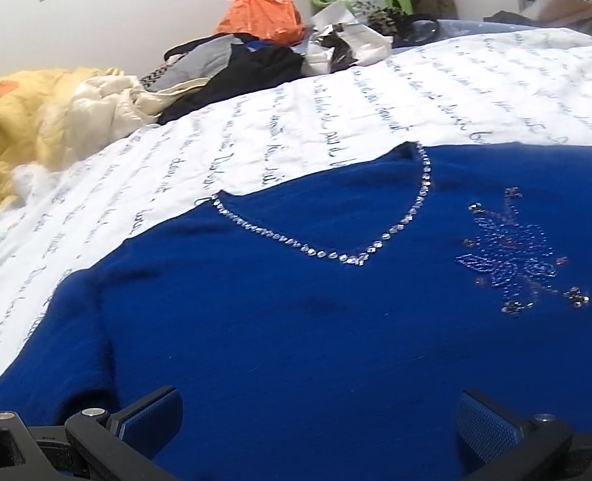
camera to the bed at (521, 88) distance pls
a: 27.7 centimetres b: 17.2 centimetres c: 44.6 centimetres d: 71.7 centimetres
c

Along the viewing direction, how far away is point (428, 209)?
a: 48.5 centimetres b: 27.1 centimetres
b

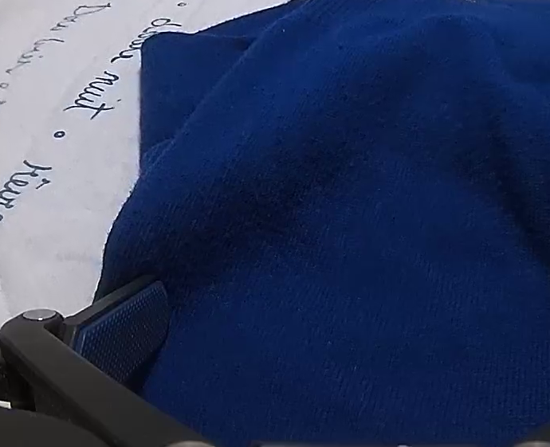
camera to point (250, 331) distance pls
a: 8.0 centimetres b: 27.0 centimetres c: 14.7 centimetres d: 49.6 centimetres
c

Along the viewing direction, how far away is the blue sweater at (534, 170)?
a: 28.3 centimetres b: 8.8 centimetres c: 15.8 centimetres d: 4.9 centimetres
c

